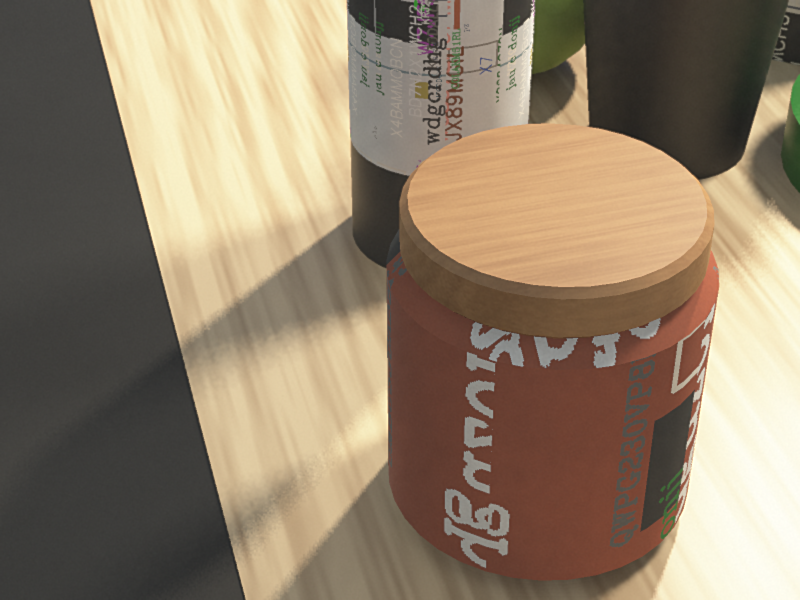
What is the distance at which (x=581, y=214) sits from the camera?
14.60 inches

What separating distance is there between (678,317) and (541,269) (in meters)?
0.038

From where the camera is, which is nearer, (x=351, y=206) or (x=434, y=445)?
(x=434, y=445)

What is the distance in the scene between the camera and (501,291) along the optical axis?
1.146ft

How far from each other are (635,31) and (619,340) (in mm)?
200

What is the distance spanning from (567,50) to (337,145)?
101 mm

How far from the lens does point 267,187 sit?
56.1cm

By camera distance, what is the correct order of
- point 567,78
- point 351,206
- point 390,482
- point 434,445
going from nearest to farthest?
point 434,445 → point 390,482 → point 351,206 → point 567,78

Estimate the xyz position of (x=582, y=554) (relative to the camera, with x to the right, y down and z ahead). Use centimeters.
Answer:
(4.7, 6.6, 39.3)

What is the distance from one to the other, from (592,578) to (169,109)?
0.949 ft

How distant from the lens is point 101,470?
17.35 inches

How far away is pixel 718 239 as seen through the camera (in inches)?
21.00

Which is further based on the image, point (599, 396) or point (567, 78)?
point (567, 78)

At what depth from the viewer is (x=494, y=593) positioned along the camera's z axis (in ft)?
1.318

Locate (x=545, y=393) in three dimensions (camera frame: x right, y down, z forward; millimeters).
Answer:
(34, 22, 359)

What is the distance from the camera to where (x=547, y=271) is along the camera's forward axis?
0.352 metres

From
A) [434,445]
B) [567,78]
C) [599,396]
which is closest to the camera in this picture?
[599,396]

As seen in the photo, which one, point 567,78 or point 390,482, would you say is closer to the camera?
point 390,482

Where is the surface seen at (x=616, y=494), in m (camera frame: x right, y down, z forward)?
(0.054, 0.049, 0.383)

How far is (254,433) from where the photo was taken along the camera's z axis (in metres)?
0.452

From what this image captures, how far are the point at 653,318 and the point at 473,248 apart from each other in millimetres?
45

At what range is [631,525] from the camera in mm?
393

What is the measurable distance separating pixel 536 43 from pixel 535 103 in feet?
0.089
